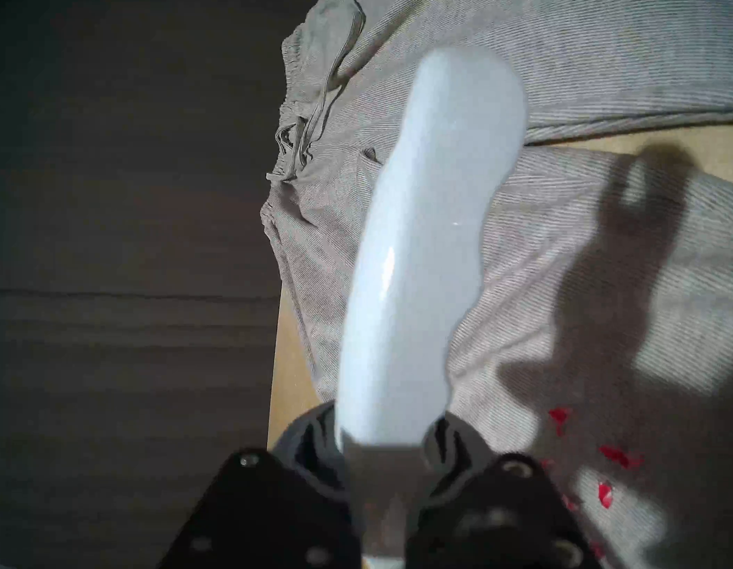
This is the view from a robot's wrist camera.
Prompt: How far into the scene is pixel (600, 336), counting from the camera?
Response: 10.5 centimeters.

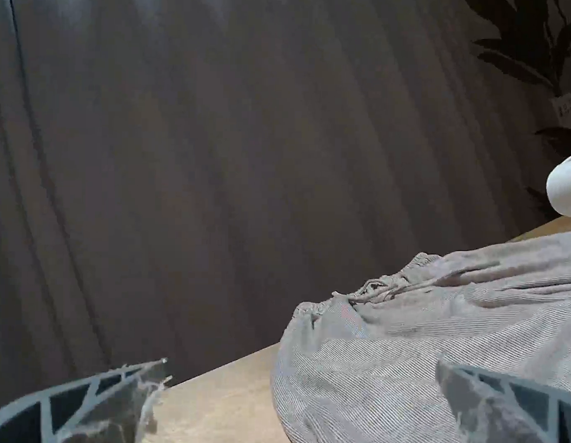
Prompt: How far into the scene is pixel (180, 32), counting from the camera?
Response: 129.8 centimeters.

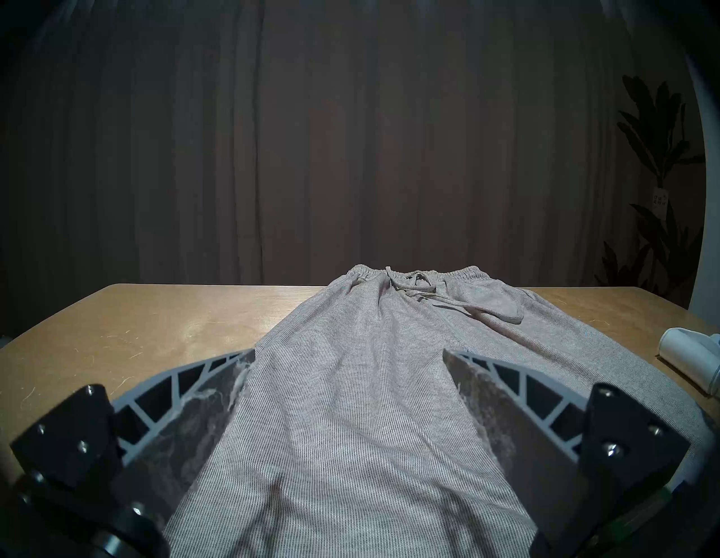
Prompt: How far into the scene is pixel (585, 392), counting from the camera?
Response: 22.0 centimeters.

